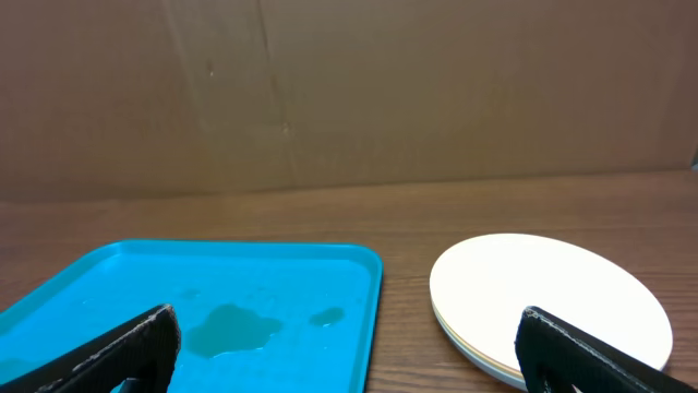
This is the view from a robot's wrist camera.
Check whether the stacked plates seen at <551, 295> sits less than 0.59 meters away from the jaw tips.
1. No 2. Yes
2
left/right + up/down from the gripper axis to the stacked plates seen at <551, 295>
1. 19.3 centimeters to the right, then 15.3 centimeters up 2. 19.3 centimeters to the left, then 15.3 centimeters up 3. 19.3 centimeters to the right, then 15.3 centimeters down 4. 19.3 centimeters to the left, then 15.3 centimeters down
3
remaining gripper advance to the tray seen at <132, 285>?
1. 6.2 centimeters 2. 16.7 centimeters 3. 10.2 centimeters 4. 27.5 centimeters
4
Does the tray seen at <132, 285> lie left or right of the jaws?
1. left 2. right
1
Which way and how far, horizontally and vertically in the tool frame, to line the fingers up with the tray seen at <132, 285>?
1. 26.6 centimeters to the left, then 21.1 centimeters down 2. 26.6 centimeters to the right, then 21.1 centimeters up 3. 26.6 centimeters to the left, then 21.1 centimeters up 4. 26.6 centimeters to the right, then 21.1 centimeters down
1
